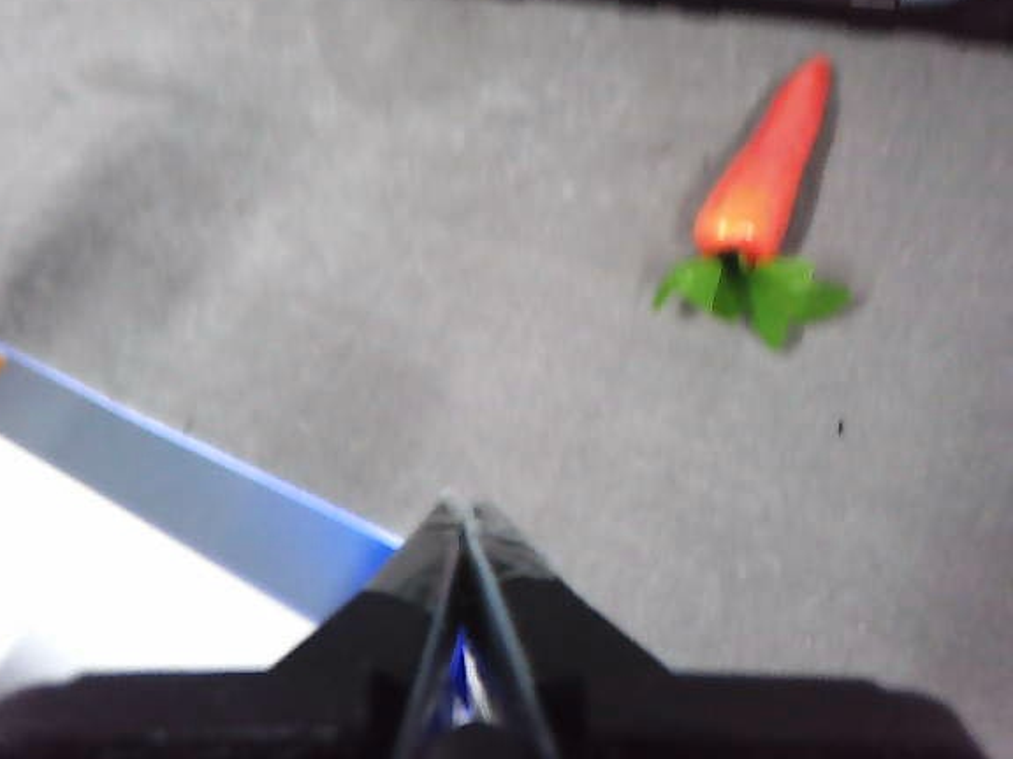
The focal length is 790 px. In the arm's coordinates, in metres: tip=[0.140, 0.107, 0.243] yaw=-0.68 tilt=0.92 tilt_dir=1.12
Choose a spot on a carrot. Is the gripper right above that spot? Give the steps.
Carrot: pixel (744, 213)
Spot straight below the gripper: (623, 695)
Gap right in the image: about 0.080 m
Gap up in the image: about 0.203 m
Image right, in the arm's axes = (cos(yaw), sin(yaw)) = (cos(-0.68), sin(-0.68)) = (0.778, -0.629)
Image up, in the arm's axes = (-sin(yaw), cos(yaw)) = (0.629, 0.778)
Move = gap right * image right + gap up * image up = 0.080 * (0.778, -0.629) + 0.203 * (0.629, 0.778) = (0.190, 0.108) m
New position = tip + move = (0.140, 0.107) + (0.190, 0.108) = (0.330, 0.215) m
Length of the move = sqrt(0.190^2 + 0.108^2) = 0.219 m
Lined up (within 0.02 m)? 0.219 >= 0.02, so no
